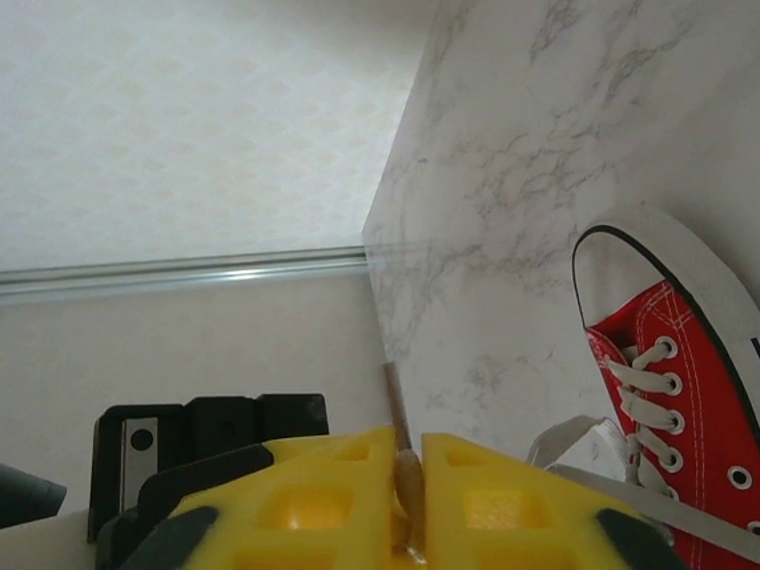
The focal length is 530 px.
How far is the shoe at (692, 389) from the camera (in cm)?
21.5
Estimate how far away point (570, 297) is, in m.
0.354
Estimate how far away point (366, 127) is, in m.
0.661
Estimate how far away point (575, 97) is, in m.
0.332
